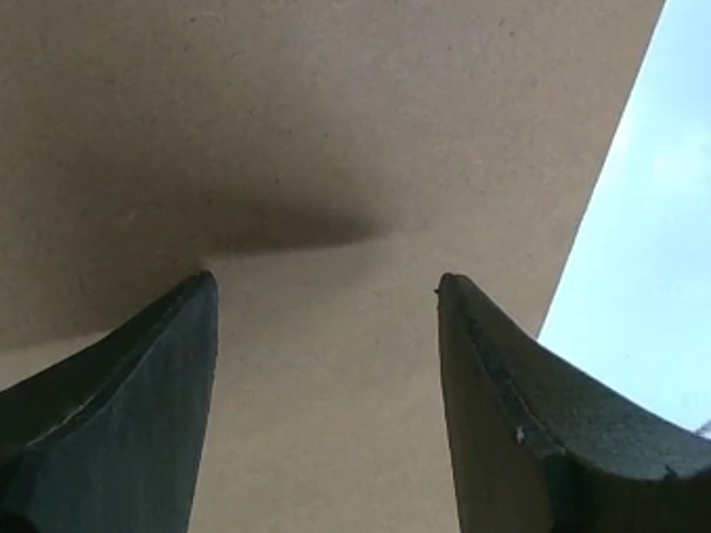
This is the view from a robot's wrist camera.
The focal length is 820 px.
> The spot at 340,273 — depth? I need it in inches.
6.5 in
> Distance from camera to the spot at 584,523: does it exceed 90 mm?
no
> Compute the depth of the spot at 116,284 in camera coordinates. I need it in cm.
14.7 cm
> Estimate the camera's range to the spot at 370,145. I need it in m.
0.150 m
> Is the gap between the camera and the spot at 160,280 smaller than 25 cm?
yes
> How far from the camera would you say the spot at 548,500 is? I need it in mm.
64 mm
